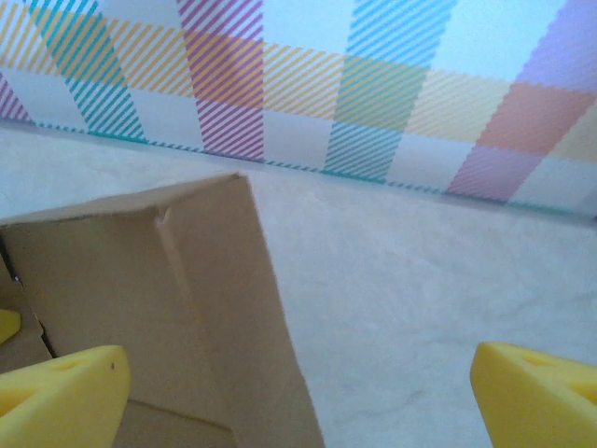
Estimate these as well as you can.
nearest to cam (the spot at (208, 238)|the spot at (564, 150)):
spot at (208, 238)
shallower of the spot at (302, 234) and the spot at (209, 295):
spot at (209, 295)
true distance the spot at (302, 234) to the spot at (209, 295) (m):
0.315
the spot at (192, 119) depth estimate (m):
0.487
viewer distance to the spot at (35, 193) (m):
0.458
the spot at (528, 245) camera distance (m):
0.464
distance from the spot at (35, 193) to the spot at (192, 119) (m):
0.218
